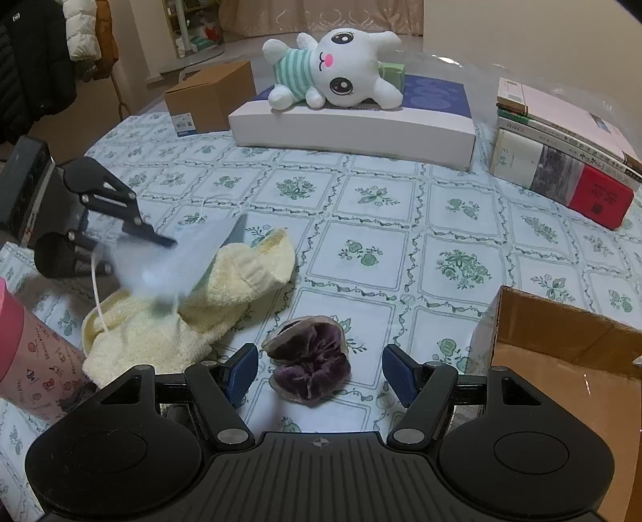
With the towel at (169, 329) as the destination, does the white plush bunny travel closer to the camera or farther from the camera?
A) closer
B) farther
A

Does the crumpled purple velvet scrunchie have a width smaller than 9 centimetres?
A) Yes
B) No
A

Find the towel at (169, 329) in the image. Is the crumpled purple velvet scrunchie to the right or left of it?
A) left
B) right
B

To get the crumpled purple velvet scrunchie over to the open cardboard box at (562, 361), would it have to go right or left in the image?
A) left
B) right
B

in this photo, which way does the flat white box at (353, 129) have to slide to end up at the open cardboard box at (562, 361): right or left?
A) right
B) left
A

In the photo, does the small closed carton at (213, 96) lie right or left of the open cardboard box at (562, 361)?
A) right
B) left
B

